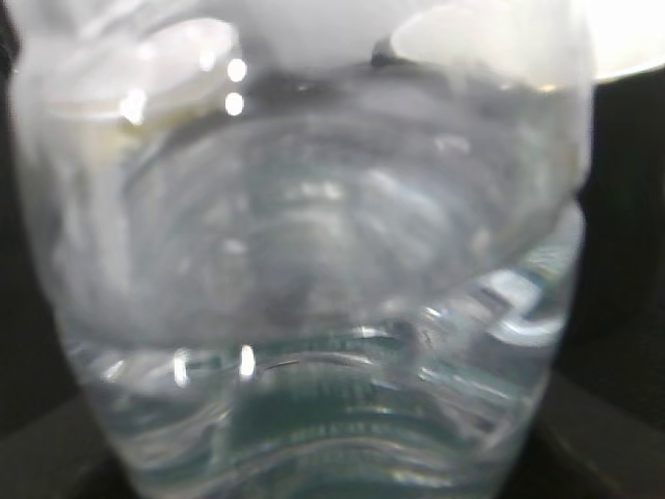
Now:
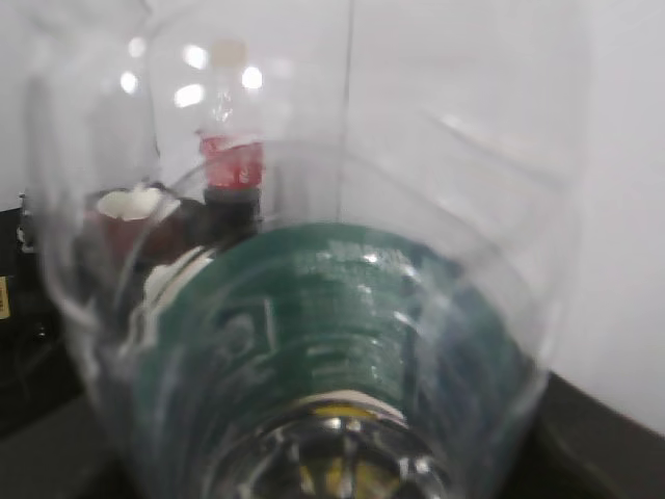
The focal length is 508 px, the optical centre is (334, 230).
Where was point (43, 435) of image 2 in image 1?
on the gripper
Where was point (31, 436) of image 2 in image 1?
on the gripper
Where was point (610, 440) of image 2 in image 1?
on the gripper
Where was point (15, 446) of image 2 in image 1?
on the gripper
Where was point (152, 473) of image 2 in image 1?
on the gripper
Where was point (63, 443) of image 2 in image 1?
on the gripper
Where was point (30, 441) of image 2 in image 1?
on the gripper
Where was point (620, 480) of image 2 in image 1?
on the gripper
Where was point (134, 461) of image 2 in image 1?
on the gripper
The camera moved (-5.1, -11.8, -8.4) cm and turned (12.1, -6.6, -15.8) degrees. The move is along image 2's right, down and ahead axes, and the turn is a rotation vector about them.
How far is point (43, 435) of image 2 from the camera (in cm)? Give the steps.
In image 1: it moves with the camera, so can't triangulate
Depth ~ 7.0 cm
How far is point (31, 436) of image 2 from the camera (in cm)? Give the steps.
In image 1: it moves with the camera, so can't triangulate
Depth ~ 7.0 cm
